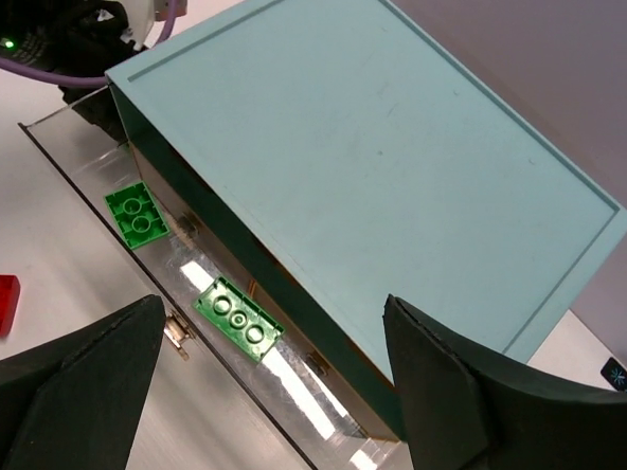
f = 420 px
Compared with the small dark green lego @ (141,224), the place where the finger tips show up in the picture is lower.
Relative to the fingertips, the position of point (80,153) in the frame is higher.
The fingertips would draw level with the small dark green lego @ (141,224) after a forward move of 13.2 cm.
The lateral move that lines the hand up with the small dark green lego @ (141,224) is 10.6 cm to the left.
